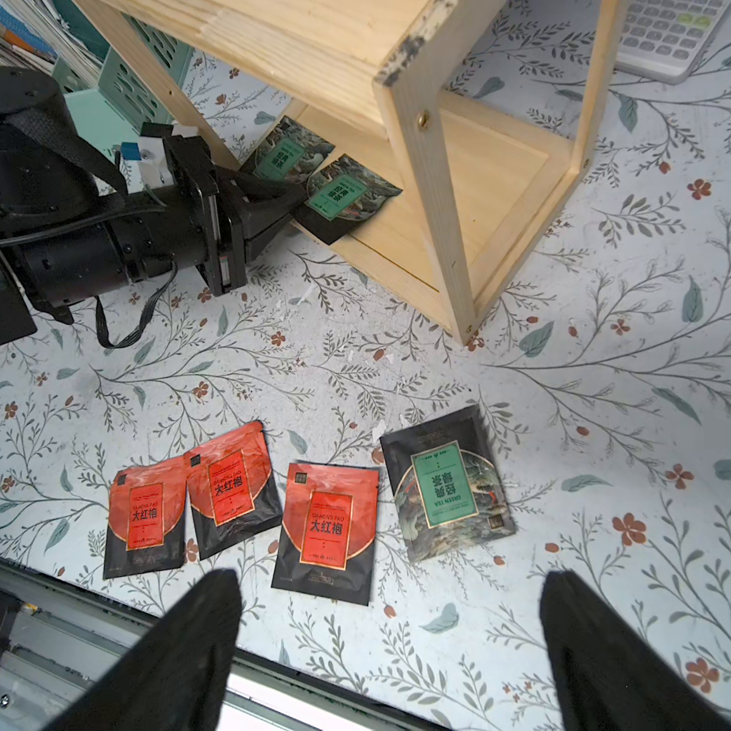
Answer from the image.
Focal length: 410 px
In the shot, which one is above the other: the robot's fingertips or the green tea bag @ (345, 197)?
In the shot, the green tea bag @ (345, 197) is above the robot's fingertips.

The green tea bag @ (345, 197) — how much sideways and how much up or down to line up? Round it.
I'd say 0.05 meters left and 0.04 meters up.

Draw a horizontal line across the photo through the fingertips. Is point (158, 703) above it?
No.

